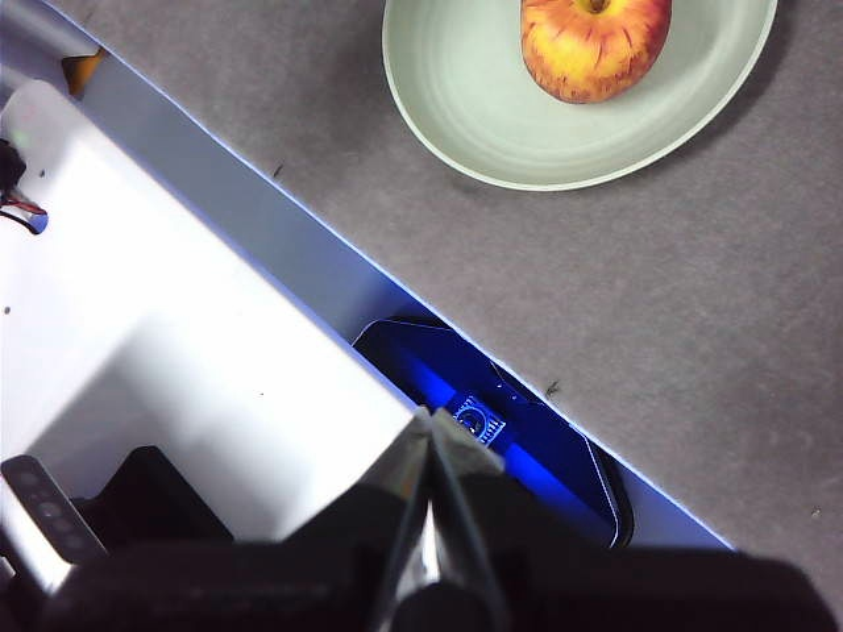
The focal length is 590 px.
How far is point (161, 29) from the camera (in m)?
0.422
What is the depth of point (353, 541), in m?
0.078
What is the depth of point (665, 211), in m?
0.303
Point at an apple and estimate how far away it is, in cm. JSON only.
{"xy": [586, 49], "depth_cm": 26.1}
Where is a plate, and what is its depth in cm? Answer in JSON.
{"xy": [466, 95], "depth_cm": 34.1}
